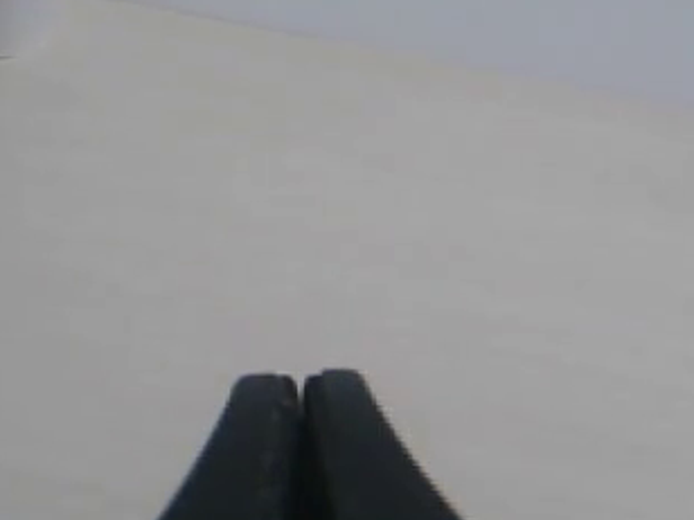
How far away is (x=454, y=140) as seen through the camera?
63.4 cm

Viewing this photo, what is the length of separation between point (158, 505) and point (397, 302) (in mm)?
159

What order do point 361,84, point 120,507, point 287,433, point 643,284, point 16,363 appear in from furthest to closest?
point 361,84, point 643,284, point 16,363, point 120,507, point 287,433

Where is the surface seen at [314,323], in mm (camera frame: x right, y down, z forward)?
(-14, 26, 466)

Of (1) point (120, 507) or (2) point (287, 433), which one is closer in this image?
(2) point (287, 433)

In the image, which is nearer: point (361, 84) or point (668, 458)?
point (668, 458)

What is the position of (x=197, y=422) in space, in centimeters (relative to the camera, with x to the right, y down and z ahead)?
(-5.4, 5.8, 40.5)

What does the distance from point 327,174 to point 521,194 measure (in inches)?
4.18

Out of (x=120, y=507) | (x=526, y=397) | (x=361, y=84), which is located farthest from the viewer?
(x=361, y=84)

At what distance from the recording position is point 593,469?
1.418ft

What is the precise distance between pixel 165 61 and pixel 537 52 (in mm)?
242

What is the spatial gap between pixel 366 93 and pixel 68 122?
0.187 m

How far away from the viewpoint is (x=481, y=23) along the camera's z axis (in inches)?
27.71

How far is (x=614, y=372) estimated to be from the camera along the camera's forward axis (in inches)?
19.05

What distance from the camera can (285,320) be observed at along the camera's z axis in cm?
46.3

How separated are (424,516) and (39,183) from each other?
0.448 m

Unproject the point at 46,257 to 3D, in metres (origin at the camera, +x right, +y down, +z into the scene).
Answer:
(-0.127, -0.001, 0.464)

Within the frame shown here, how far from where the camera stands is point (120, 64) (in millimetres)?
627

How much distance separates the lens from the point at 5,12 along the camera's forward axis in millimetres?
581

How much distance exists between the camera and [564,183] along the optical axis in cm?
61.8

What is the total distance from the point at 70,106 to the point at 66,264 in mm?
140

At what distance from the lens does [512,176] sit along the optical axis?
0.612 metres

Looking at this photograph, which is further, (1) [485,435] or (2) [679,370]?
(2) [679,370]
